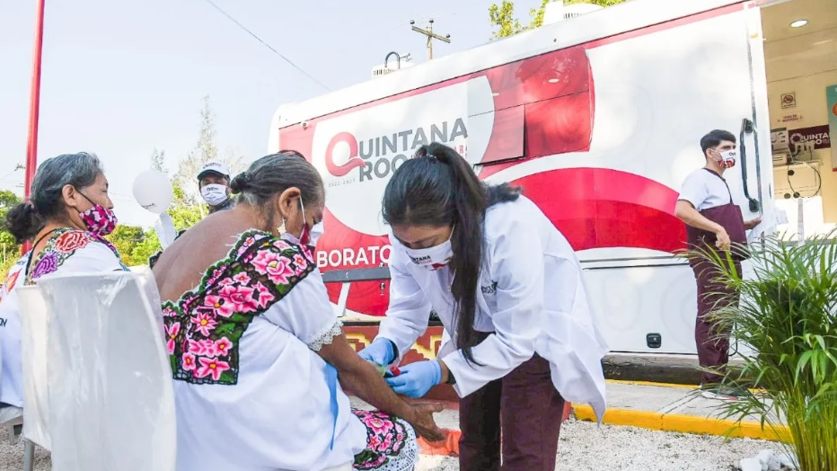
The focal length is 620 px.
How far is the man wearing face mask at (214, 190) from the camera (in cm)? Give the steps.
Edges: (209, 162), (220, 210)
Actual span ≈ 33.7 cm
Span in pixels = √((220 - 209)² + (210 - 162)²) = 49 px
Depth = focal length · actual span / span in pixels = 620 · 33.7 / 49 = 426.4 cm
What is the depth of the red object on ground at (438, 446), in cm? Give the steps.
Edges: (417, 440), (459, 443)
Actual span ≈ 21.5 cm
Span in pixels = √((459 - 417)² + (443 - 440)²) = 42 px
Depth = focal length · actual span / span in pixels = 620 · 21.5 / 42 = 317.4 cm
